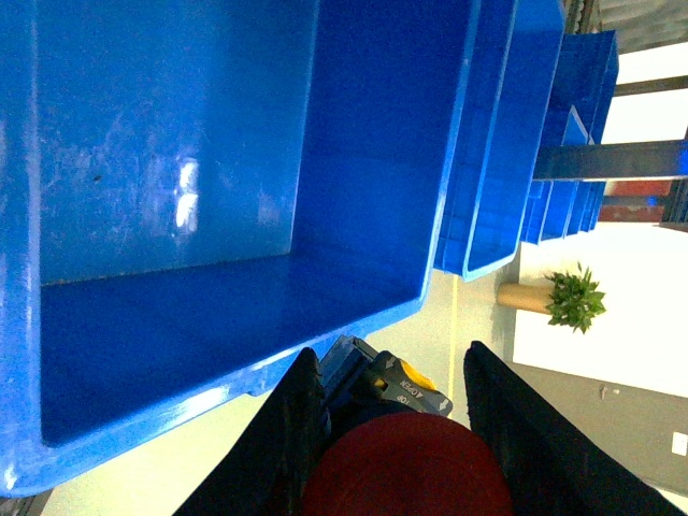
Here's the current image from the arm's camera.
Compute the depth of the point at (x=235, y=490) in camera coordinates. (in mm) Return JSON.
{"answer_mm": 58}
What depth does the camera see the point at (x=32, y=367) at in mm? Return JSON.
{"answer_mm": 138}
Out of the point at (x=239, y=60) and the point at (x=131, y=209), which is closer in? Return JSON.
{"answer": "point at (x=131, y=209)"}
Distance of the point at (x=108, y=66) from the lens in mm? Return JSON.
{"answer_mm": 299}
Which is the closer of the two, the point at (x=393, y=470) or the point at (x=161, y=203)? Return JSON.
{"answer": "point at (x=393, y=470)"}
